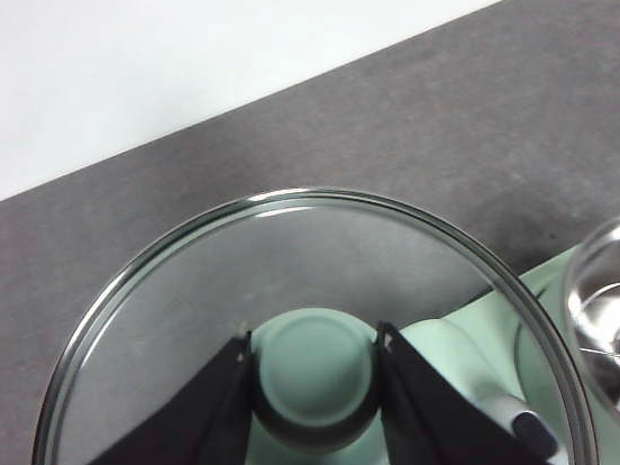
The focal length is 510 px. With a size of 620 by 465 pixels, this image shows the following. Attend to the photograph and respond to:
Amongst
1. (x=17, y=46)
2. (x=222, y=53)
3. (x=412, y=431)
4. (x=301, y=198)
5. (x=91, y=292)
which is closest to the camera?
(x=412, y=431)

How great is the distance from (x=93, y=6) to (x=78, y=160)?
166 millimetres

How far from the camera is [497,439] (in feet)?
0.248

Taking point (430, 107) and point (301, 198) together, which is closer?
point (301, 198)

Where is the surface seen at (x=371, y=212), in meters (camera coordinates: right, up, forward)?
(0.022, 0.007, 0.184)

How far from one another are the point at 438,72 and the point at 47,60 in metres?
0.387

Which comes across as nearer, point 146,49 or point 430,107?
point 146,49

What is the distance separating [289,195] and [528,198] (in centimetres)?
36.8

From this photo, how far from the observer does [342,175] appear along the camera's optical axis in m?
0.501

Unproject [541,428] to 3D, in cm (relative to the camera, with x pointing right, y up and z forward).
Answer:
(12.0, -10.1, 26.6)

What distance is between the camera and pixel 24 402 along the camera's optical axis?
1.328 feet

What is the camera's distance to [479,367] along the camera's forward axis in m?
0.322

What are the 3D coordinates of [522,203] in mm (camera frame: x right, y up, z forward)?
(200, 27, 479)

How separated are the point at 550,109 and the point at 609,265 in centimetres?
27.8

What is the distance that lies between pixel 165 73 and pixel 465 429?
18.17 inches

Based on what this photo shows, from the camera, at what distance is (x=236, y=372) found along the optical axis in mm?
99

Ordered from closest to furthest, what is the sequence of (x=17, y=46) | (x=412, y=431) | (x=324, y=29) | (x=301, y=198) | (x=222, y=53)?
(x=412, y=431)
(x=301, y=198)
(x=17, y=46)
(x=222, y=53)
(x=324, y=29)

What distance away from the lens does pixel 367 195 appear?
0.607ft

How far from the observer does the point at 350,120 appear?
1.755ft

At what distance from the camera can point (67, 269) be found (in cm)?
46.2

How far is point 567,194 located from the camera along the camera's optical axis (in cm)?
48.2

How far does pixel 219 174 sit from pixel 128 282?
1.151 ft

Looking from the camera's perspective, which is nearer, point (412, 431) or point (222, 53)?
point (412, 431)
